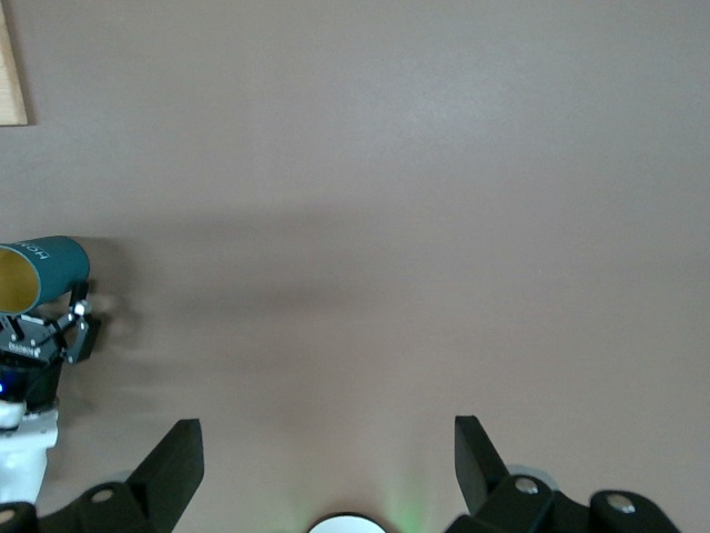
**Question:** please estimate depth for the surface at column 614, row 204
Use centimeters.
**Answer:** Along the camera's viewing axis, the surface at column 614, row 204 is 54.4 cm out.

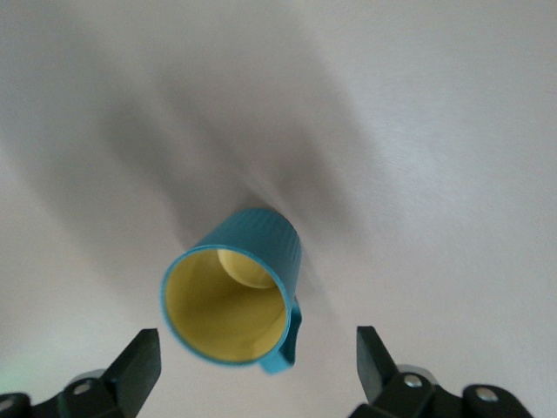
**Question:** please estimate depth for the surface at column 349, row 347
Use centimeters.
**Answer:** Along the camera's viewing axis, the surface at column 349, row 347 is 28.8 cm out.

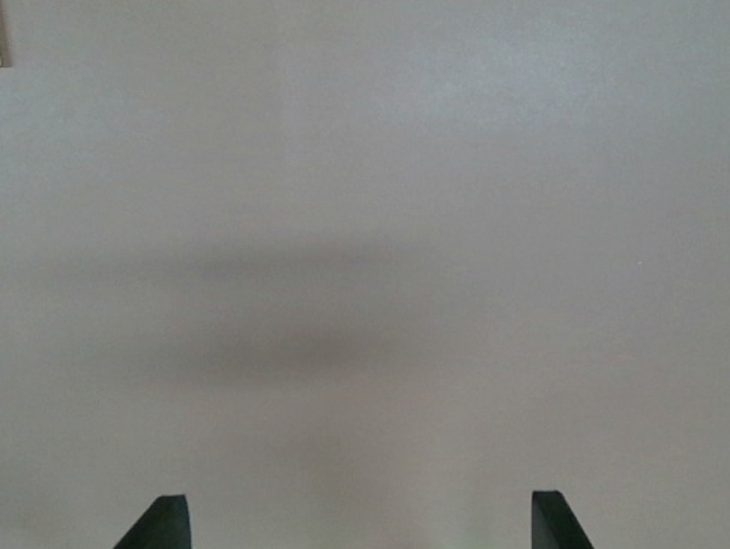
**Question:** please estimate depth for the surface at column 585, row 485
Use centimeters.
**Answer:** Along the camera's viewing axis, the surface at column 585, row 485 is 64.9 cm out.

